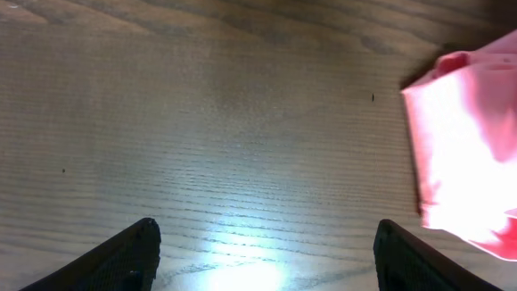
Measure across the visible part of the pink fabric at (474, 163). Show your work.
True span ≈ 16.8 cm
Edges: (474, 51), (474, 245)
Span in the image = 245 - 51 = 194 px
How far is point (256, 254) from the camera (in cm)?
24.2
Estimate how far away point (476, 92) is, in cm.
22.6
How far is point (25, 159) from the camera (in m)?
0.22
